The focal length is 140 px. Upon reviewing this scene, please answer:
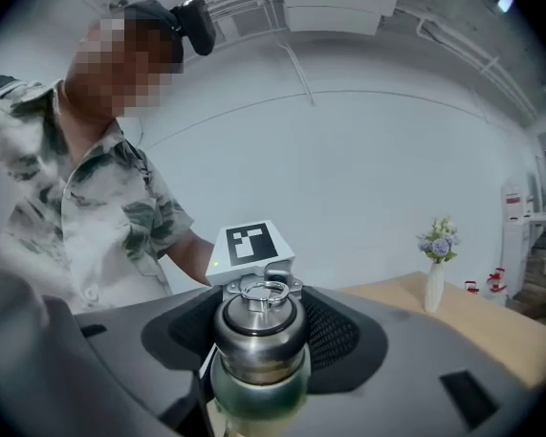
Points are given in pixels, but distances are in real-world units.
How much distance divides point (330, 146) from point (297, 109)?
399 millimetres

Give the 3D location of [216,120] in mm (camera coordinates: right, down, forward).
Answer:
(-471, -849, 1042)

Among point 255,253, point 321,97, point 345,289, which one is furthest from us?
point 321,97

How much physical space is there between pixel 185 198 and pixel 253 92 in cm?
109.0

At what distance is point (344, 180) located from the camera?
2.945 ft

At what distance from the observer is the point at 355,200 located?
2.893ft

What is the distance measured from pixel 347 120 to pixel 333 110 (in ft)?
0.452

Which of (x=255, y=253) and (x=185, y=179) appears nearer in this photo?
(x=255, y=253)

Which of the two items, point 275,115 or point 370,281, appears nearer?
point 370,281

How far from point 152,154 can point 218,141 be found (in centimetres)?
80.9

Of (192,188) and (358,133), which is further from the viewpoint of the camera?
(192,188)

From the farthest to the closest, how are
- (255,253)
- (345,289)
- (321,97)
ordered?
(321,97) → (345,289) → (255,253)

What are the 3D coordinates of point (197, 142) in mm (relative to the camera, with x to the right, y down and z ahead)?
(-641, -655, 1063)

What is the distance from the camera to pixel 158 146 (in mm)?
1126

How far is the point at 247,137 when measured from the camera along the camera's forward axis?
1004 millimetres

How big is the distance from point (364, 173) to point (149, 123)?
2.191 metres

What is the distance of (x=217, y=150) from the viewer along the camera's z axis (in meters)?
1.036

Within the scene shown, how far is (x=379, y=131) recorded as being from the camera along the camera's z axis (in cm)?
87.0

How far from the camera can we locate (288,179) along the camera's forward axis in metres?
0.952

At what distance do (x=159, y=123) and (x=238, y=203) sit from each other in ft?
4.415

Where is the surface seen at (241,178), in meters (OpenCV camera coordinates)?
(-0.225, -0.291, 1.002)

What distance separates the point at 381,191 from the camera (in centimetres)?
85.7

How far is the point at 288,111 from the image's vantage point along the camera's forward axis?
0.968 metres
